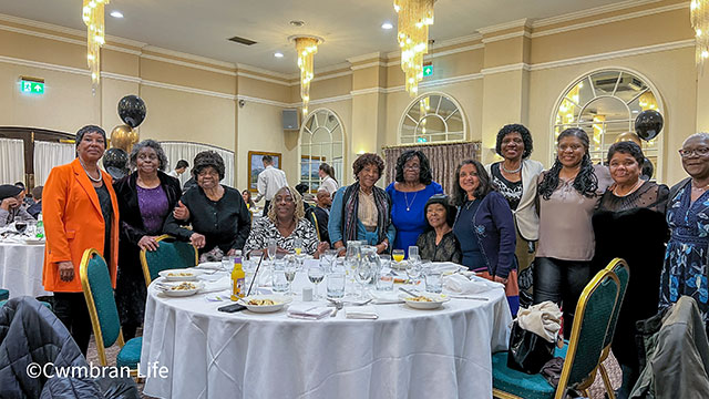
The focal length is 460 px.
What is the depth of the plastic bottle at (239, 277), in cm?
216.4
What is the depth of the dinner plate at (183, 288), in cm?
218.4
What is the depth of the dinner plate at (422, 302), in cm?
201.7
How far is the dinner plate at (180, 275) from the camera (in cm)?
252.0
